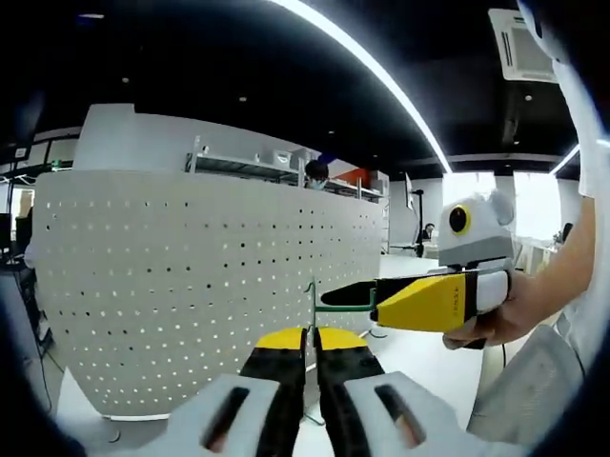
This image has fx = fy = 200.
(1) Of the point at (x=436, y=297) and the point at (x=178, y=127), which sits deeper in the scene?
[A] the point at (x=178, y=127)
[B] the point at (x=436, y=297)
Solution: A
(2) Please determine how far apart the point at (x=155, y=294) and the point at (x=173, y=352) are.
[A] 2.4 inches
[B] 3.4 inches
Solution: B
(3) Give the depth of the point at (x=406, y=182) relative to the camera.
[A] 384.0 inches
[B] 128.2 inches
[C] 221.9 inches
[D] 74.1 inches
Solution: D
(4) How far does the point at (x=155, y=294) lie from the point of view of this shot?
[A] 1.0 inches
[B] 7.2 inches
[C] 3.7 inches
[D] 1.9 inches
Solution: B
(5) is the point at (x=277, y=221) closer than 9 inches to the camera
[A] Yes
[B] No
Solution: B
